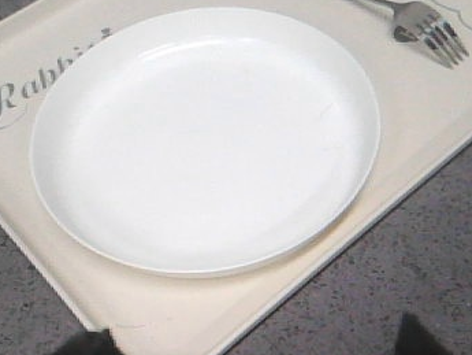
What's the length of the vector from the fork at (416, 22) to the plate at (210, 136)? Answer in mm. roughly 147 mm
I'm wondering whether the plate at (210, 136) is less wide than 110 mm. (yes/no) no
